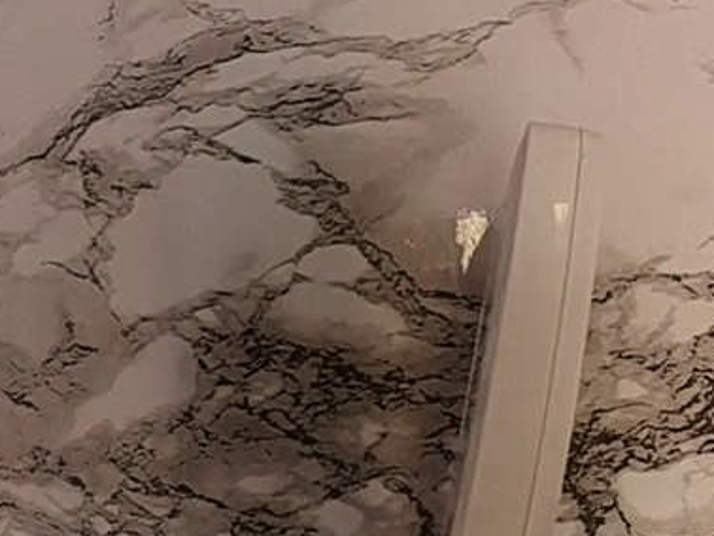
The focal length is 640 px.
How far off is the point at column 429, row 80 from whoever took this picture, in centimetres? No need to be exact. Return JSON.
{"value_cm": 17}
How far away from the viewer does the point at column 129, row 293 sit, in centimetres? No need to be exact. Return JSON.
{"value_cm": 16}
farther from camera: the point at column 425, row 367 or the point at column 554, row 191? Return JSON.
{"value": "point at column 425, row 367"}
